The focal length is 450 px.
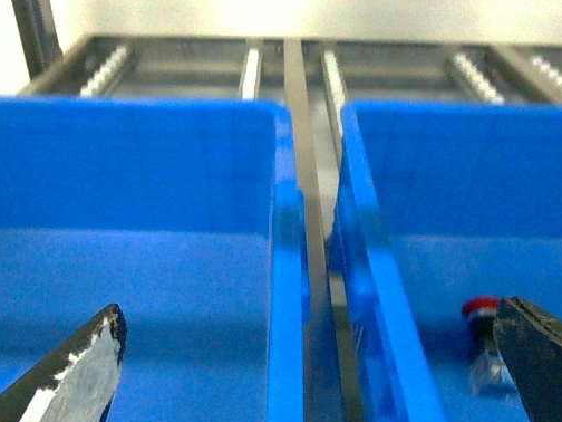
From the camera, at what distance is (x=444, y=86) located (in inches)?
36.53

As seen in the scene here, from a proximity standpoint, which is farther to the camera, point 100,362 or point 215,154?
point 215,154

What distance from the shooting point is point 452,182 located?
451 millimetres

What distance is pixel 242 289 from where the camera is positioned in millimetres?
424

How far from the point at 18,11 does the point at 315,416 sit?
86.5 centimetres

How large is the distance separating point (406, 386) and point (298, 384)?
0.04 meters

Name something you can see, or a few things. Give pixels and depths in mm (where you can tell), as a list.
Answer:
- metal rail [301,161]
- blue box [488,151]: 427 mm

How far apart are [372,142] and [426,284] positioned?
15.0 cm

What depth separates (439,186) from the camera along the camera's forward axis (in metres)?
0.45

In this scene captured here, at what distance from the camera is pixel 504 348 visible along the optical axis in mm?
98

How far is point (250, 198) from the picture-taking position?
44.5cm

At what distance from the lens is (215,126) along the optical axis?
39.8 centimetres

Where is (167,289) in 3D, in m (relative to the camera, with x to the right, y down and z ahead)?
(-0.107, 0.075, 0.427)

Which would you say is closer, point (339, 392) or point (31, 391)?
point (31, 391)

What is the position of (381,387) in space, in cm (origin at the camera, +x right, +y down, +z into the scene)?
(5.7, 10.0, 25.4)

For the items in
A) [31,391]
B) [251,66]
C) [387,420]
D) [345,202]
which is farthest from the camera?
[251,66]

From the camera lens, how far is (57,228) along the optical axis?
0.48 m

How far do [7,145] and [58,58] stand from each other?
49.2cm
